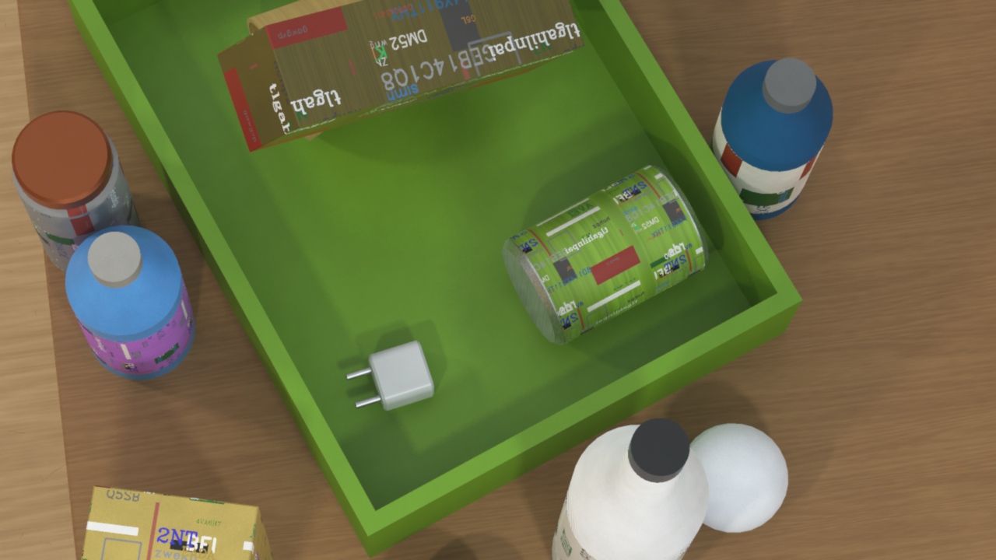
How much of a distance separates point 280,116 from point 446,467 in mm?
257

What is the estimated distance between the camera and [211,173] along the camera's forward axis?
1.62m

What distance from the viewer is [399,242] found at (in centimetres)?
160.9

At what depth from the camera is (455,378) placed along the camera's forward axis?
5.200 ft

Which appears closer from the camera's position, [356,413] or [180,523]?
[180,523]

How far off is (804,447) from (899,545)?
84mm

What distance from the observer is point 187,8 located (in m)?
1.65

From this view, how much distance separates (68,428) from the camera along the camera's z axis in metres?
1.57

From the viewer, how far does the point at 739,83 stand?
1.52 metres

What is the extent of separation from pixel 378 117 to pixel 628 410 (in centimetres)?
25.4

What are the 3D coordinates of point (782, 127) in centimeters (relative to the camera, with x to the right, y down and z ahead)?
(16.9, -9.1, 149.6)

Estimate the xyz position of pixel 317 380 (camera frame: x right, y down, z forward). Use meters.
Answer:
(-0.113, 0.063, 1.581)

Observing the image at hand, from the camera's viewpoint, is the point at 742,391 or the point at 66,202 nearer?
the point at 66,202

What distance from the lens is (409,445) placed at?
1.57 metres

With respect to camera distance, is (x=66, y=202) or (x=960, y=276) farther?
(x=960, y=276)

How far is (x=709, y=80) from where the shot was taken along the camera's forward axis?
1650 millimetres

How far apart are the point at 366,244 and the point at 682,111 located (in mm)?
219
